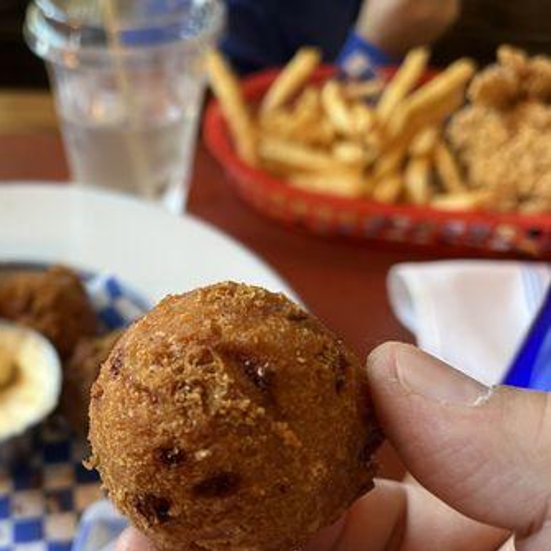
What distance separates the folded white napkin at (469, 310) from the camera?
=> around 710 mm
